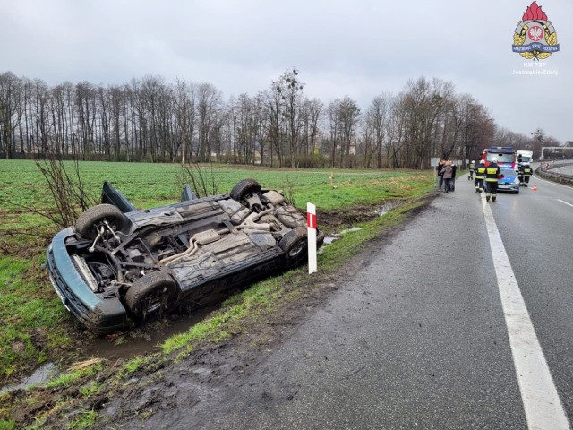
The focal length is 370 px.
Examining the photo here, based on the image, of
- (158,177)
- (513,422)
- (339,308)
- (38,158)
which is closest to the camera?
(513,422)

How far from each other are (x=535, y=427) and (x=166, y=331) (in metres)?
3.75

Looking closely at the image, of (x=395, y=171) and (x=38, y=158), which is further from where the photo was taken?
(x=395, y=171)

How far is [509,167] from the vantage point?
18.1m

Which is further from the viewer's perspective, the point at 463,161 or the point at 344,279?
the point at 463,161

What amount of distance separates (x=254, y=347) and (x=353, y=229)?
25.5 feet

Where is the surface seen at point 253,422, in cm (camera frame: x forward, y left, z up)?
(212, 19, -119)

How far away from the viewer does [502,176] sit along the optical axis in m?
17.9

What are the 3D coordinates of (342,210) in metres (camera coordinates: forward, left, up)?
(13.13, -1.99, 0.14)

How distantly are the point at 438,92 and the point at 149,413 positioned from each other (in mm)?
63766

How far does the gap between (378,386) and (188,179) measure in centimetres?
1050

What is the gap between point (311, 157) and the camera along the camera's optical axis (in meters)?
58.0

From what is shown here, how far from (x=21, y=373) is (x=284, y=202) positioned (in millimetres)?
4789

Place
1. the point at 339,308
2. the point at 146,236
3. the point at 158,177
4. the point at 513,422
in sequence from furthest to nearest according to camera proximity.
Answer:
the point at 158,177, the point at 146,236, the point at 339,308, the point at 513,422

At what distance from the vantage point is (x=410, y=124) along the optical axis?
2280 inches

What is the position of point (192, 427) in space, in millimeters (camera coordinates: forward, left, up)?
(2115, 540, -1215)

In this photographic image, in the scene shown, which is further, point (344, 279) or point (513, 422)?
point (344, 279)

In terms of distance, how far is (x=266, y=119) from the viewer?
57.8 m

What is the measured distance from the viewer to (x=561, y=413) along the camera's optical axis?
6.99 feet

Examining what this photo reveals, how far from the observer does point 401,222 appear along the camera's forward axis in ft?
30.1

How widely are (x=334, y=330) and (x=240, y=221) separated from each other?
3407mm

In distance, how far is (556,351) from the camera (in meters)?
2.88

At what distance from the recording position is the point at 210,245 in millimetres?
5555
